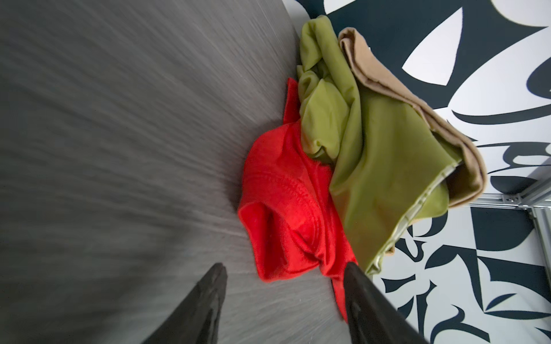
Q: If the beige cloth located at <467, 181> were knocked straight sideways toward the farther of the photo's left and right edges, which edge would it head for, right or left?
A: Left.
Q: If someone looks at this photo as it is, which side, right or left, should they search for the green cloth located at <366, 133>?
A: Right.
